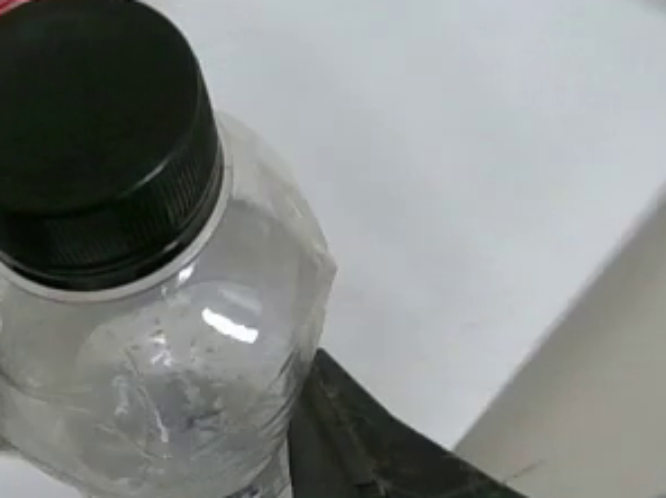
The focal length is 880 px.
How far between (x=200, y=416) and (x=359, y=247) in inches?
19.45

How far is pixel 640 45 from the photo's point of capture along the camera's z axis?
2.337ft

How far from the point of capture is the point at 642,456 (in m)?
0.892

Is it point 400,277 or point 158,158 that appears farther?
point 400,277

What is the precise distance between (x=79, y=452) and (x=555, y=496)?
0.857m

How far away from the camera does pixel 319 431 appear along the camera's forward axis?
0.345 ft

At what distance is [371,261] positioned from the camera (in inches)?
25.03

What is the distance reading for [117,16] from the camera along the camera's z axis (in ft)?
0.332

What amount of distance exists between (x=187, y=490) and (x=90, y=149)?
0.219 feet

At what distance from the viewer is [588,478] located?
908 mm

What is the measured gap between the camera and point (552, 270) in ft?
2.766

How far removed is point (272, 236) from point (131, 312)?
0.023m

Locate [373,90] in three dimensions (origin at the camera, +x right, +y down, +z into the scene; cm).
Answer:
(2.2, -9.3, 53.5)

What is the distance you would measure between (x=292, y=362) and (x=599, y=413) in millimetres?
845

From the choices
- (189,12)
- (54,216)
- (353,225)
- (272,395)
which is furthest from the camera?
(353,225)

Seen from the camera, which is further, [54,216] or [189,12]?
[189,12]

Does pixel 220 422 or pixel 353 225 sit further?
pixel 353 225

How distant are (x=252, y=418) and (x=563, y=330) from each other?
859 mm

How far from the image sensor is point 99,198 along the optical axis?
0.296ft

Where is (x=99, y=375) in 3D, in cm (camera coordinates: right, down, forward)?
(-3.2, 1.7, 11.8)

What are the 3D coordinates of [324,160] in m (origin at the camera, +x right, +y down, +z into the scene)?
(-0.007, -0.053, 0.539)

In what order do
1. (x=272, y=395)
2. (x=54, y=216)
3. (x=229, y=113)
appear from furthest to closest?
(x=229, y=113) → (x=272, y=395) → (x=54, y=216)

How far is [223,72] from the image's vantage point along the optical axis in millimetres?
447
